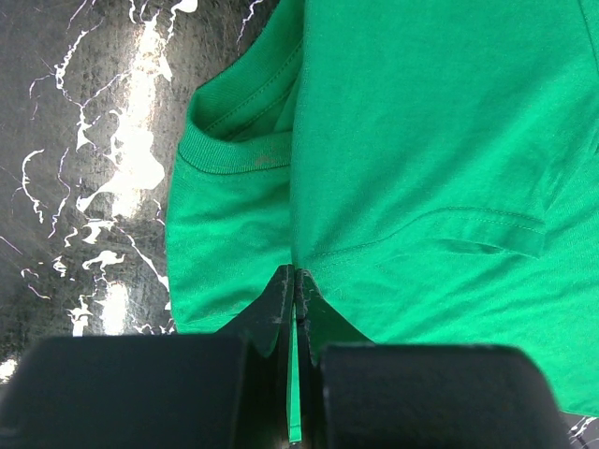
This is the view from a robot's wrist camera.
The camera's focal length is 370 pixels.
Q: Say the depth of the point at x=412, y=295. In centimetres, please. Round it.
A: About 24 cm from the camera.
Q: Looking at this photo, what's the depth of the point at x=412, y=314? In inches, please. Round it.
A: It's about 10 in away.
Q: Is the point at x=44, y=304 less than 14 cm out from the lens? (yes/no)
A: no
